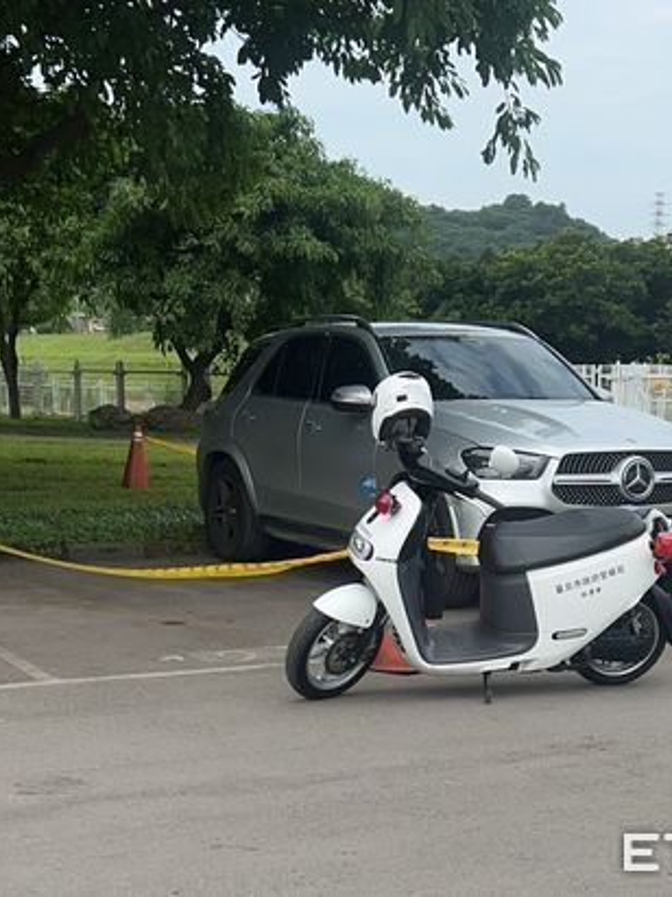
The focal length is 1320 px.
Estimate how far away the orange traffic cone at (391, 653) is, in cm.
664.5
